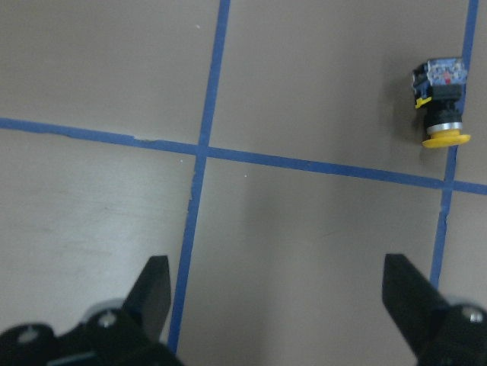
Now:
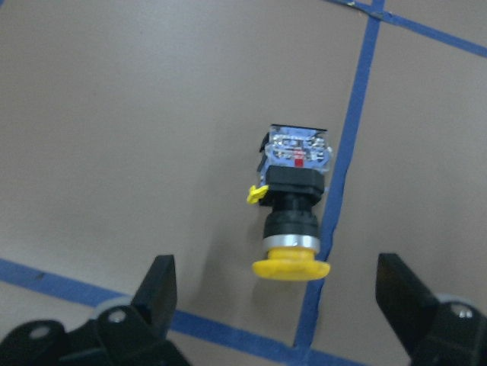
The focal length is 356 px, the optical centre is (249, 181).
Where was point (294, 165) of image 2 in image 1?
[445, 83]
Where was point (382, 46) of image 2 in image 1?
out of view
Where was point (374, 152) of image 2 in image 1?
out of view
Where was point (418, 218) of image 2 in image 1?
out of view
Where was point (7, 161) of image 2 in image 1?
[251, 100]
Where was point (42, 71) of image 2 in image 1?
[255, 32]
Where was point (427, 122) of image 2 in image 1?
out of view
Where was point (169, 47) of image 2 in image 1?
out of view
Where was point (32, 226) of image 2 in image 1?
[277, 140]
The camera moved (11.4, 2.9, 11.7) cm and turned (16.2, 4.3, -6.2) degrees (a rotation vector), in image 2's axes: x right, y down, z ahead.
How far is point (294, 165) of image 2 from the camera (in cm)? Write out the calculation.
Match in image 1: (445, 83)
Lens distortion: small
Corrected for the turn = (445, 83) rotated by (-16.2, -4.3, 6.2) degrees = (410, 206)
Disparity in x = 410 - 294 = 116 px
Pixels from centre = 410 - 249 = 161 px
Depth = (focal length * move right - pixels from centre * move ahead) / disparity = (356 * 11.4 - 161 * 11.7) / 116 = (4058.4 - 1883.7) / 116 = 2174.7 / 116 = 18.7 cm
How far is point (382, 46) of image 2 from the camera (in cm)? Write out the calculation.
Match in image 1: out of view, so can't triangulate
Depth: about 25.7 cm
